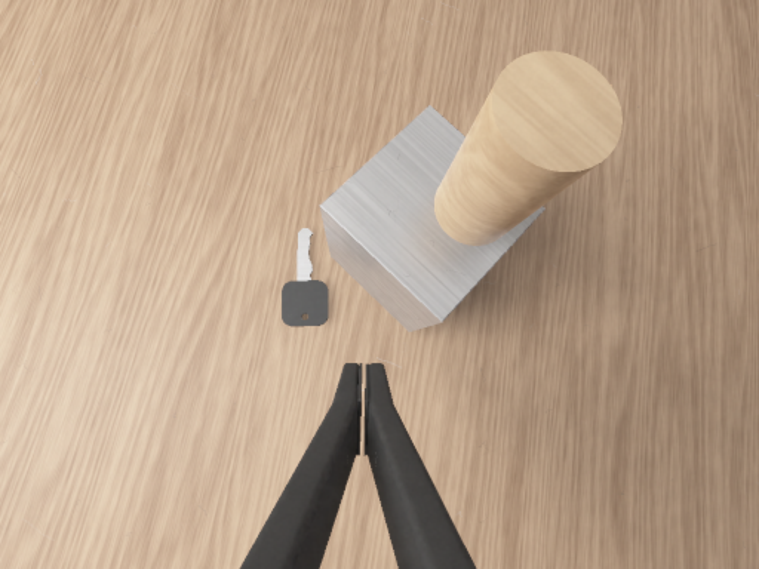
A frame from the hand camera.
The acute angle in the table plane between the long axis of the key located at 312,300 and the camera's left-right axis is 88°.
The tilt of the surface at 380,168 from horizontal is 0°.
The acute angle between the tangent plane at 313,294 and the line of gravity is 90°.
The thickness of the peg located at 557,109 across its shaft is 3.2 cm.
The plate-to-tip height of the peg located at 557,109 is 5.8 cm.
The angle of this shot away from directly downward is 11°.
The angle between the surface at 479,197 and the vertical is 0°.
